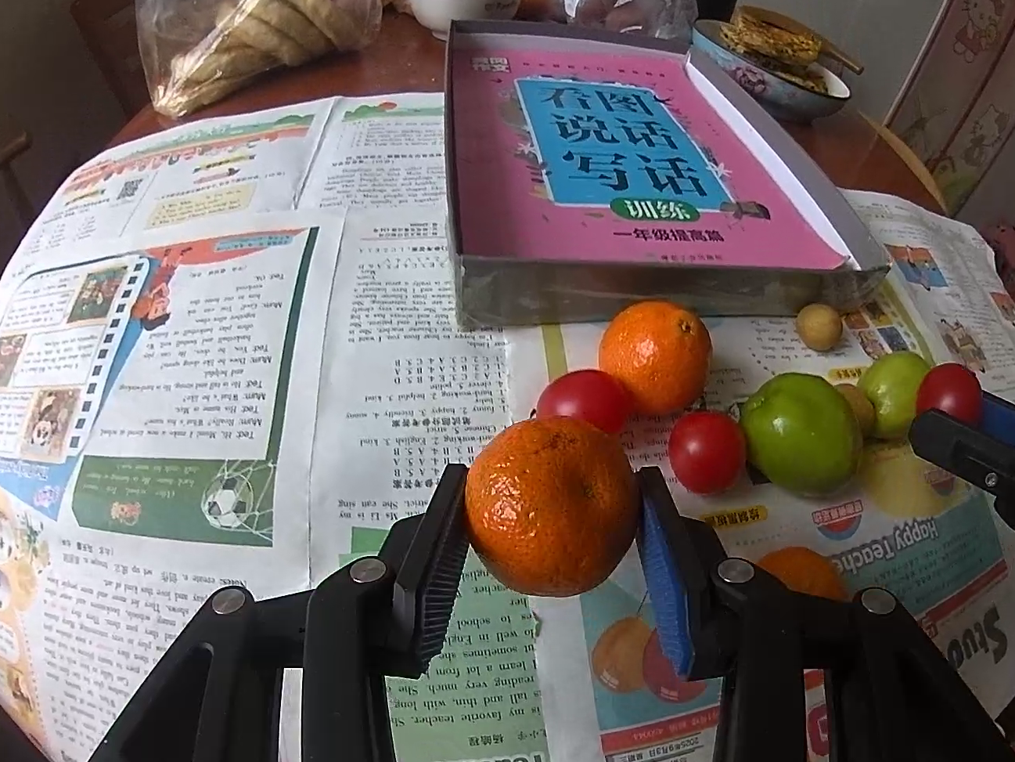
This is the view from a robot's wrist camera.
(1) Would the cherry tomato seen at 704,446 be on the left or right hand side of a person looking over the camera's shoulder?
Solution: right
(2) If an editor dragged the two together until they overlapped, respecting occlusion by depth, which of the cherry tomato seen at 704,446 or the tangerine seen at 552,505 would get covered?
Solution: the cherry tomato
